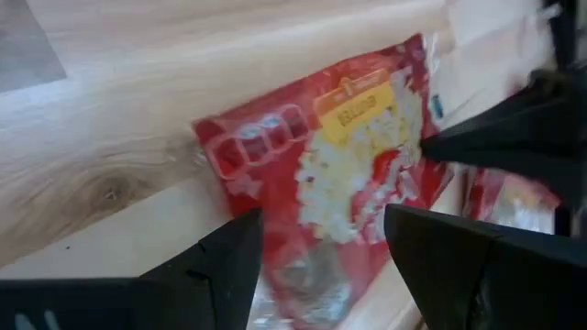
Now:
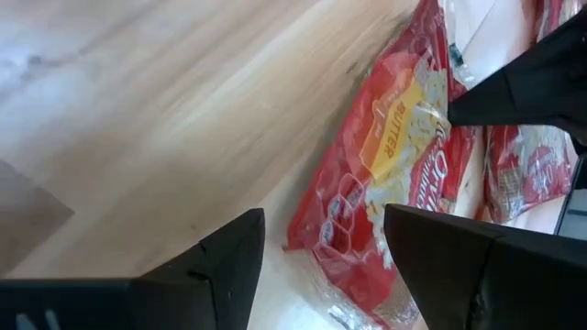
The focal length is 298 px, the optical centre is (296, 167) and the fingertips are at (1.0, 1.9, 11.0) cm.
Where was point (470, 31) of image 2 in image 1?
[458, 98]
